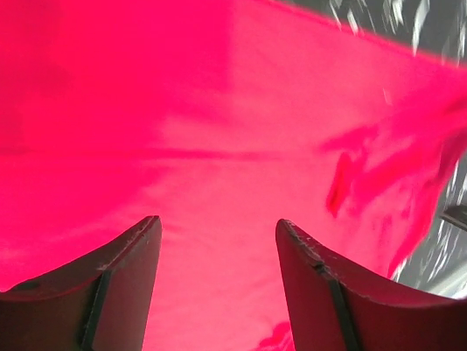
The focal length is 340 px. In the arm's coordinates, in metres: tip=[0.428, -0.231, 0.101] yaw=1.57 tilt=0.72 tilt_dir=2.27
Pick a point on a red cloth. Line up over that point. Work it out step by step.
Red cloth: pixel (115, 96)
Where the gripper would land: (144, 164)
Gap right in the image ≈ -0.014 m
Gap up in the image ≈ 0.043 m
Image right, in the arm's axes = (cos(yaw), sin(yaw)) = (cos(1.57), sin(1.57)) = (0.001, 1.000)
Image up, in the arm's axes = (-sin(yaw), cos(yaw)) = (-1.000, 0.001)
Move = gap right × image right + gap up × image up = -0.014 × (0.001, 1.000) + 0.043 × (-1.000, 0.001) = (-0.043, -0.014) m
Goal = tip + move = (0.428, -0.231) + (-0.043, -0.014) = (0.385, -0.245) m
Length of the move = √((-0.043)² + (-0.014)²) = 0.045 m
Lined up before moving (within 0.02 m)? 0.045 ≥ 0.02, so no
